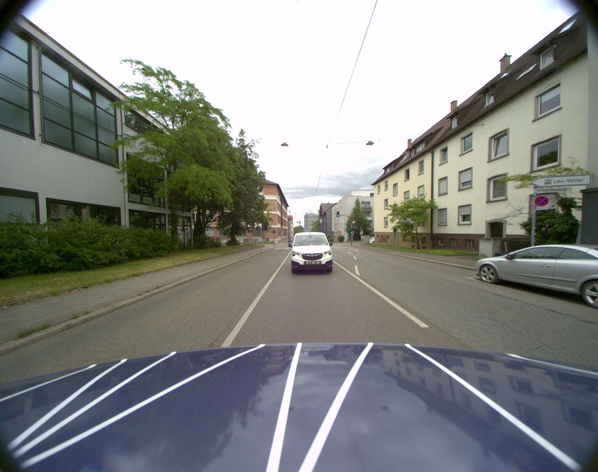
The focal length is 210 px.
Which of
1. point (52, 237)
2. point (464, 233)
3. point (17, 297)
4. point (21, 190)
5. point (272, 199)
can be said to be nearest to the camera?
point (17, 297)

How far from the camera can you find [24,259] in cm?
719

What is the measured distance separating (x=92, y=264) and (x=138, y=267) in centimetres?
163

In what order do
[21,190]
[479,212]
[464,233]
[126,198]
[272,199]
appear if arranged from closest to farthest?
[21,190]
[126,198]
[479,212]
[464,233]
[272,199]

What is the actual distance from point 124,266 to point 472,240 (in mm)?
23449

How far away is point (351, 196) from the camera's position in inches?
2282

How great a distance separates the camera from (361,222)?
53603 mm

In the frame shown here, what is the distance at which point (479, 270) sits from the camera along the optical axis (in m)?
7.49

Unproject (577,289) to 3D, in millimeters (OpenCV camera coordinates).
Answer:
(6386, 1171, 4830)

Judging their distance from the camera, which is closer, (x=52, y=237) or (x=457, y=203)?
(x=52, y=237)

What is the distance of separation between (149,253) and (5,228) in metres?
5.42

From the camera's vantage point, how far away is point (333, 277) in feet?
28.4

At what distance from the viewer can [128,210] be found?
15.2 metres

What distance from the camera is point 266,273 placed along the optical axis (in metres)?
9.98

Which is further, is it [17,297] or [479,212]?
[479,212]

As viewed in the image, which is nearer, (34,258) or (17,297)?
(17,297)

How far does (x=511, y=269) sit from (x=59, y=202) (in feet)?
64.0

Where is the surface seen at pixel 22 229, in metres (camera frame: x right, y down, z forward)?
(-10.21, -0.34, 7.72)

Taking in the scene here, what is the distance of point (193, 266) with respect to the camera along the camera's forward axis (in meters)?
11.7

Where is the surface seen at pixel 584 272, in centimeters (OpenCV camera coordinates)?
(647, 77, 478)

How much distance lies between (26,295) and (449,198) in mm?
25369

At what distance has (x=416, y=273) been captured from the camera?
9835 mm

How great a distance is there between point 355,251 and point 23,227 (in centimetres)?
2417
